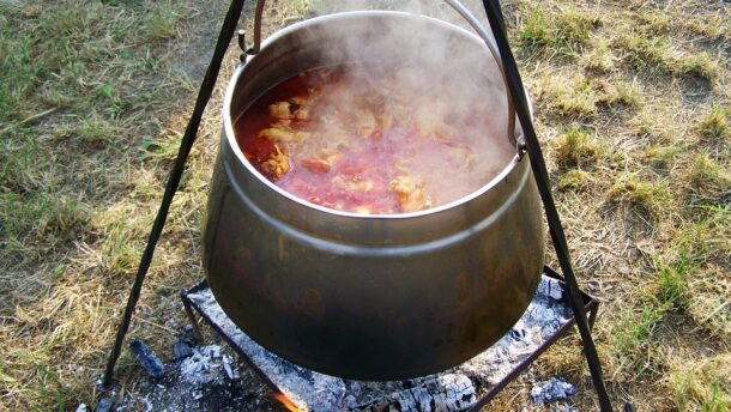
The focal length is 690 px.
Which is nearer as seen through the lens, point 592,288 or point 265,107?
point 265,107

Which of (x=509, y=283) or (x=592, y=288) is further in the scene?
(x=592, y=288)

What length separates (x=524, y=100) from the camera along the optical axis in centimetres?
149

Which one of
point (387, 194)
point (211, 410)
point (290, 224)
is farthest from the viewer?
point (211, 410)

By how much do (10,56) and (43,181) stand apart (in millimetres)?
1025

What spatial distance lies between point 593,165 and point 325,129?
1713 millimetres

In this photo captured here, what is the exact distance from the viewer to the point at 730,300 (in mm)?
2719

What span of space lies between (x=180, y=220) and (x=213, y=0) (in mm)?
1825

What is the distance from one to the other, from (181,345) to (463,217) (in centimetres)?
144

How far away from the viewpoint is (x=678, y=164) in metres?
3.27

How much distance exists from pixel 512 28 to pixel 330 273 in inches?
114

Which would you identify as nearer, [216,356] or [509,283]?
[509,283]

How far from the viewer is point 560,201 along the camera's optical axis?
313 centimetres

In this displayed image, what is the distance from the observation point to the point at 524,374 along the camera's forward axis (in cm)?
251

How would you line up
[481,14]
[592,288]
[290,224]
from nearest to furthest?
[290,224] < [592,288] < [481,14]

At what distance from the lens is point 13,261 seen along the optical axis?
289 cm

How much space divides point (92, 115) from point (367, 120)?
6.60ft

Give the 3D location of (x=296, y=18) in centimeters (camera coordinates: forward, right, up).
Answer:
(407, -41, 111)

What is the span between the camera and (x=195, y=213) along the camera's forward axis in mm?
3066

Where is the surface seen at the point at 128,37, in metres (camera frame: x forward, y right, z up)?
(3.99, -1.37, 0.98)

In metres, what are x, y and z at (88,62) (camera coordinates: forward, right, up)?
(3.83, -1.54, 0.80)

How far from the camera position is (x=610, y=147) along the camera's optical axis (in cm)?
337

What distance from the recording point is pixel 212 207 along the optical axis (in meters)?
1.82
